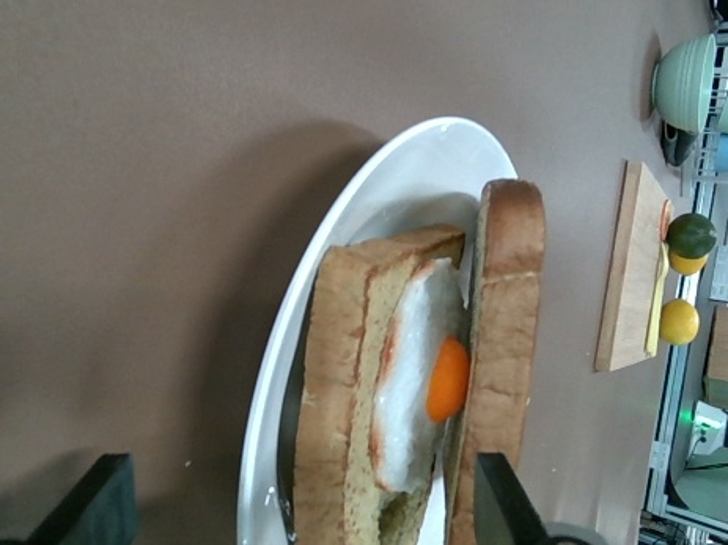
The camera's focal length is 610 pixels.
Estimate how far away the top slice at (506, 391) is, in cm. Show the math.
Real span ≈ 1.9 cm
Edges: (469, 386), (528, 394)
Span in the image = √((528 − 469)² + (394 − 386)²) = 60 px
Depth = focal length × real span / span in the image = 610 × 1.9 / 60 = 19.3 cm
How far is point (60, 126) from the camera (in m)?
0.139
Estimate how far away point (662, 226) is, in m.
0.841
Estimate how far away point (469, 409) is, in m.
0.202
